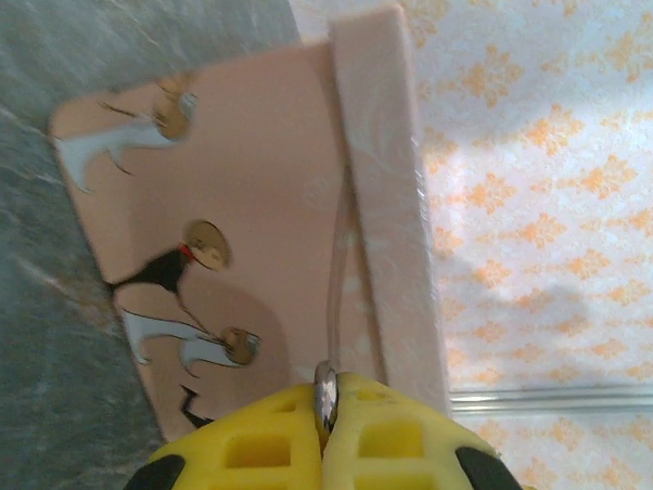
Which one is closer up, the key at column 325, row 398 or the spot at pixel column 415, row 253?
the key at column 325, row 398
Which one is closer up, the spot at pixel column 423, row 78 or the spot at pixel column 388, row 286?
the spot at pixel column 388, row 286
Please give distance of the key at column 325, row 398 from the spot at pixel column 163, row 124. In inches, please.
approximately 2.7 in
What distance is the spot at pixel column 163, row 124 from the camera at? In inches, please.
approximately 3.7 in
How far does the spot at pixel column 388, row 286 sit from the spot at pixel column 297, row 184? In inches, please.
approximately 1.3 in
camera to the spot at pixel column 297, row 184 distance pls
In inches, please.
approximately 3.8 in
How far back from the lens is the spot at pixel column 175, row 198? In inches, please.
approximately 4.0 in
